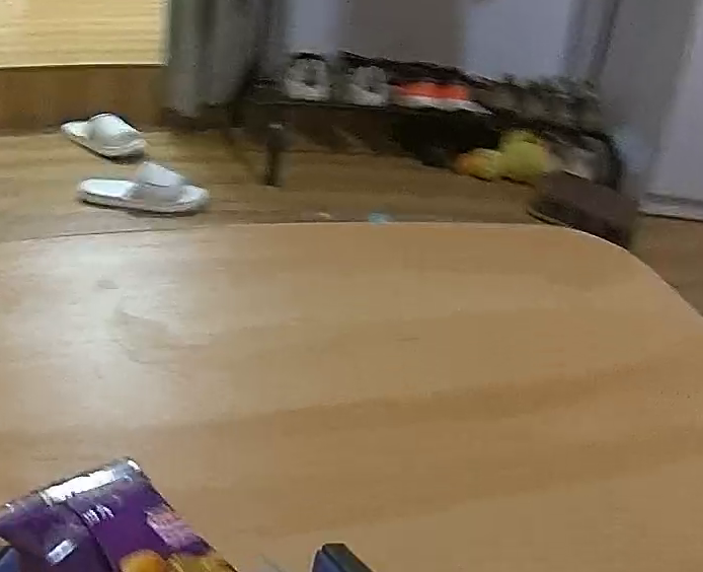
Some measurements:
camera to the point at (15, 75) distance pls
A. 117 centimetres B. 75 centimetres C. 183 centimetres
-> C. 183 centimetres
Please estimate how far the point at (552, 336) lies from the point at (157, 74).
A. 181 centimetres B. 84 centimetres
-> A. 181 centimetres
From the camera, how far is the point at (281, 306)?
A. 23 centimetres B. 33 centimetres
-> B. 33 centimetres
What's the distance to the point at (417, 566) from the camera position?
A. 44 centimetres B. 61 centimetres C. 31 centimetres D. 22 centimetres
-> D. 22 centimetres
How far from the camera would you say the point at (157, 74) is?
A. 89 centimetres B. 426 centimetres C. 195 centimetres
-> C. 195 centimetres
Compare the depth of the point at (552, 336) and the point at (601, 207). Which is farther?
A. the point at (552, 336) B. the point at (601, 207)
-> B. the point at (601, 207)
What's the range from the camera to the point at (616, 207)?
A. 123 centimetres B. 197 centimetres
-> B. 197 centimetres
